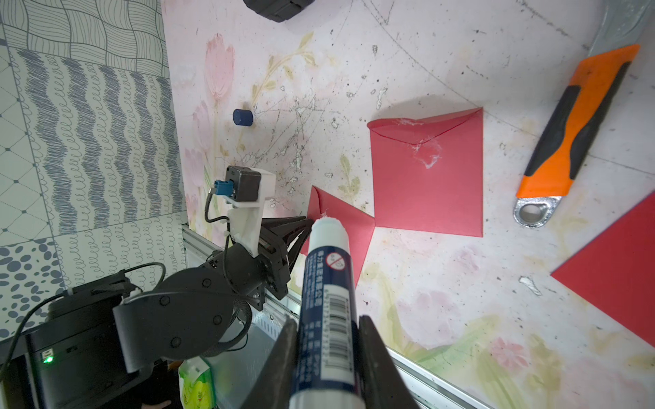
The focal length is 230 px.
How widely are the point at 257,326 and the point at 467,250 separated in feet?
1.50

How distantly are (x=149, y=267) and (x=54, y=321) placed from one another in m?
0.57

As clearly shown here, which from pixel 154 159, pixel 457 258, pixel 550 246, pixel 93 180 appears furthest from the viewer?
pixel 154 159

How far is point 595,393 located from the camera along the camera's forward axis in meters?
0.18

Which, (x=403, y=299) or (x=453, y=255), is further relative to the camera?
(x=403, y=299)

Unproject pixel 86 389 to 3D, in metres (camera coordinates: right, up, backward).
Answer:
(-0.185, -0.138, -0.178)

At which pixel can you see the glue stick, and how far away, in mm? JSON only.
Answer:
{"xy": [327, 276], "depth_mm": 100}

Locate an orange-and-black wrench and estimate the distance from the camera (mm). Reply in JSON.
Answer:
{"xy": [574, 131], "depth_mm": 158}

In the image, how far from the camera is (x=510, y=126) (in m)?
0.19

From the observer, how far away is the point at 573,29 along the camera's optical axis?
0.523 feet

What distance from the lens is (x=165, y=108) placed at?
2.060 feet

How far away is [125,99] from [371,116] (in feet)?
2.07

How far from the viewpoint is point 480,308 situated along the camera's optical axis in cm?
22.6

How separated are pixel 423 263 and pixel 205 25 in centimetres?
55.1

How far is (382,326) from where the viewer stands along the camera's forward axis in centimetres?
30.3

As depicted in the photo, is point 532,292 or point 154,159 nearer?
point 532,292

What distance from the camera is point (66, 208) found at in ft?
1.67

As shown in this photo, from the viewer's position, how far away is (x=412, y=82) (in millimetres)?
231

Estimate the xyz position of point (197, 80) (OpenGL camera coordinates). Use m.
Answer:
(-0.280, 0.244, -0.504)
